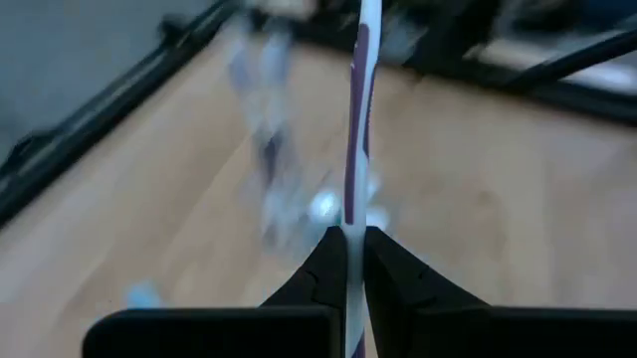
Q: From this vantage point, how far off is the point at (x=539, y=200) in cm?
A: 38 centimeters
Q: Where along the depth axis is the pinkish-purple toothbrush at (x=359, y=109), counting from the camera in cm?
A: 10 centimeters
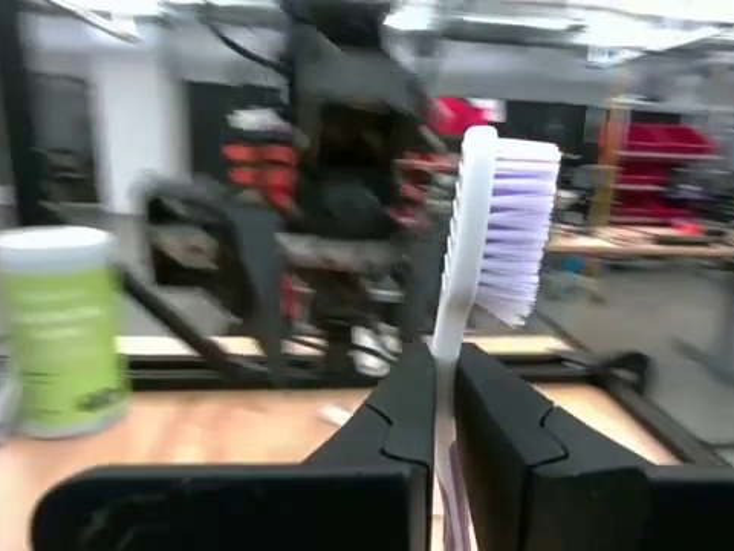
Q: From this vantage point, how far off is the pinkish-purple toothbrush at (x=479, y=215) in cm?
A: 9 centimeters
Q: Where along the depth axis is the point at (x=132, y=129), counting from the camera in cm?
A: 501 centimeters
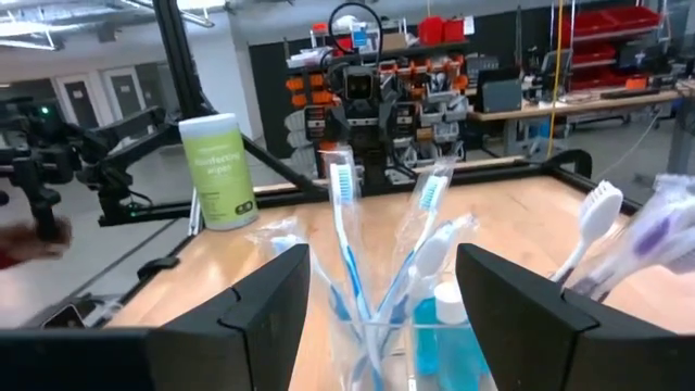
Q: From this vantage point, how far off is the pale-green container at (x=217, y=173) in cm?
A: 63 centimeters
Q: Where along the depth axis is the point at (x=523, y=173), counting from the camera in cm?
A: 73 centimeters
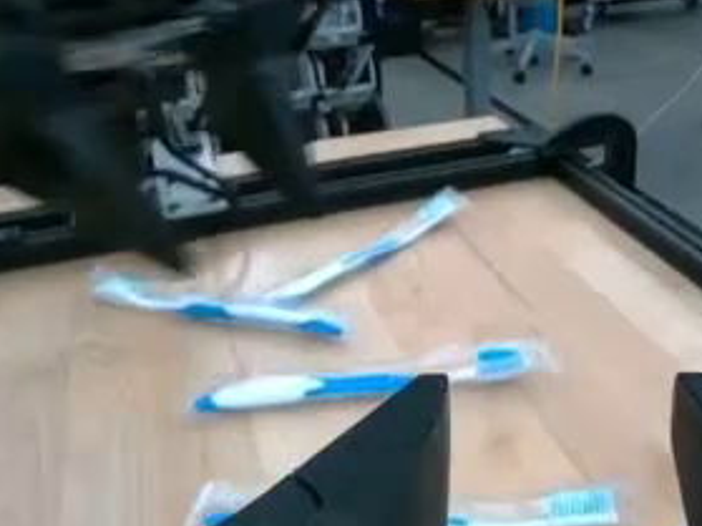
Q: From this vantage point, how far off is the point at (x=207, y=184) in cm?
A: 66 centimeters
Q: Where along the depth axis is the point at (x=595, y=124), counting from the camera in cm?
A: 70 centimeters
